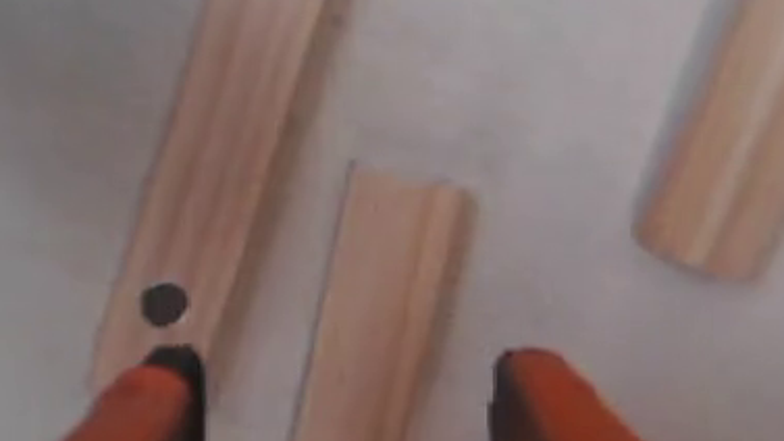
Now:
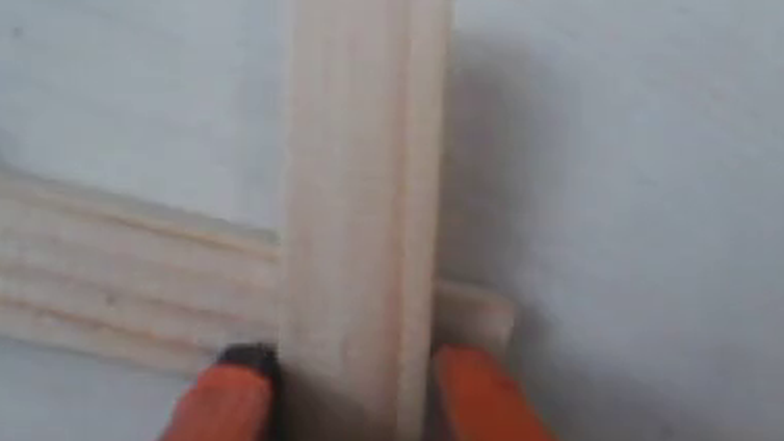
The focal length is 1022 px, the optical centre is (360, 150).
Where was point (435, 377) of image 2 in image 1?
on the gripper
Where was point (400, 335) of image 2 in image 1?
moved
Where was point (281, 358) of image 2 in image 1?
on the gripper
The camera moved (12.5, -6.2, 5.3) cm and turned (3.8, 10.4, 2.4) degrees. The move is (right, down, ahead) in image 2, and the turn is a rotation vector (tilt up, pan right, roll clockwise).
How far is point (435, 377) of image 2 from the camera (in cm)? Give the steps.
Match in image 1: it moves with the camera, so can't triangulate
Depth ≈ 10.6 cm
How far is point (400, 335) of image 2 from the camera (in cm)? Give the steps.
Match in image 1: it moved, so can't triangulate
Depth ≈ 10.5 cm
